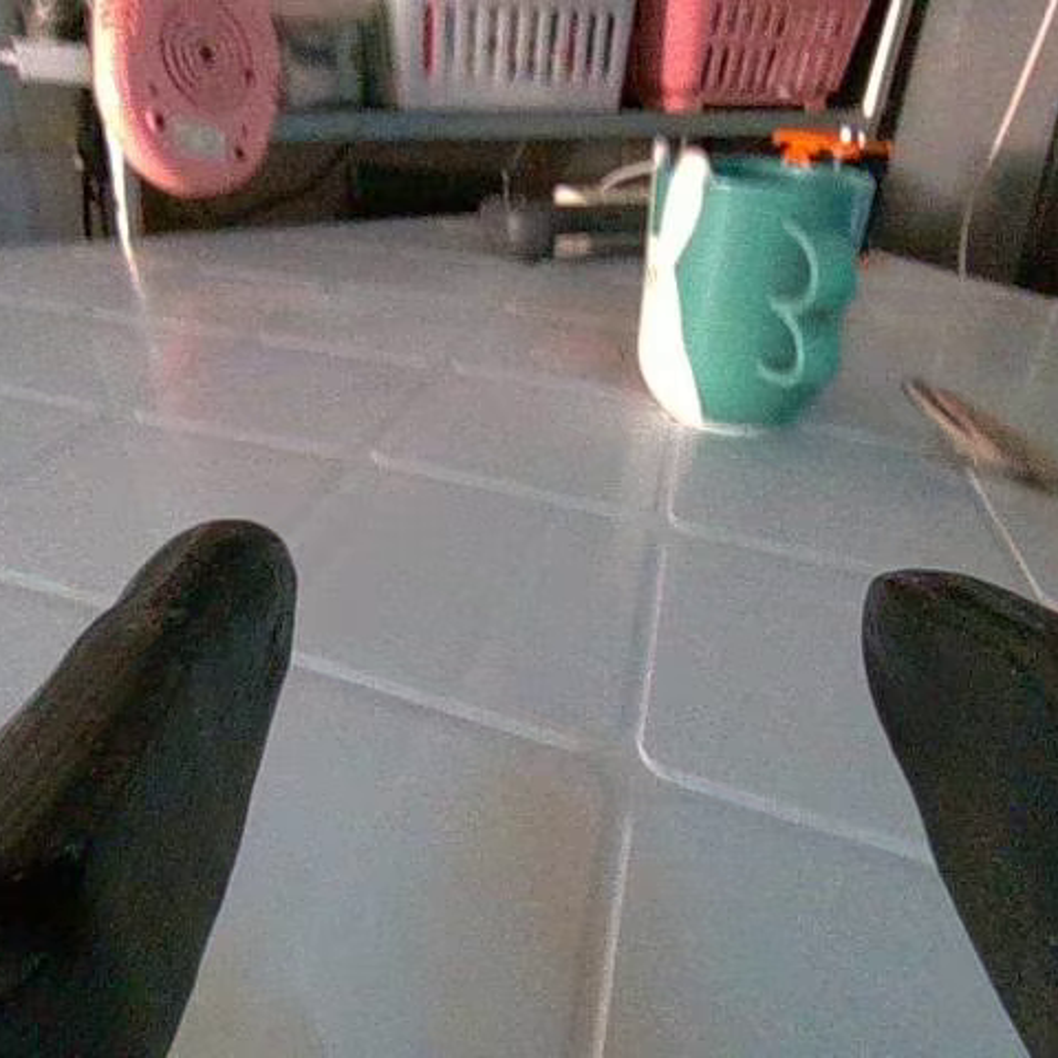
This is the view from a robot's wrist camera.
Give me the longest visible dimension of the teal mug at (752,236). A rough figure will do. 114 millimetres
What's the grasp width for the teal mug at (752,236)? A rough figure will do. 76 millimetres
